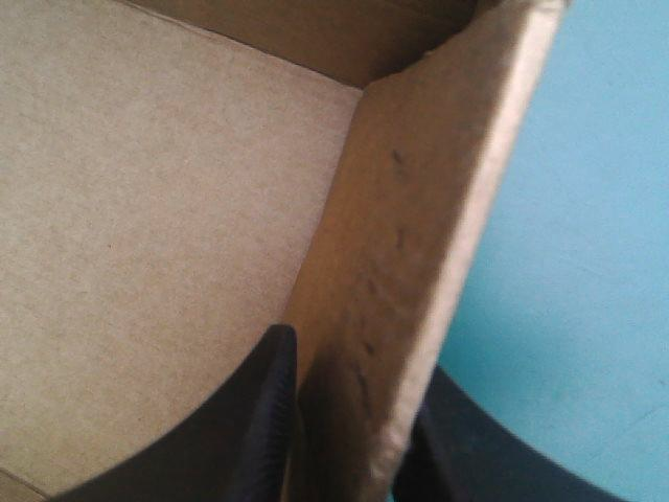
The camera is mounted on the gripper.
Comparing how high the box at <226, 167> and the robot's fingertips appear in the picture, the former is higher.
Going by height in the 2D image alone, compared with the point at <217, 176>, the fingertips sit lower.
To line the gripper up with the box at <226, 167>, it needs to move 0.038 meters left.
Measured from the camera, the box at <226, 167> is 0.175 meters away.
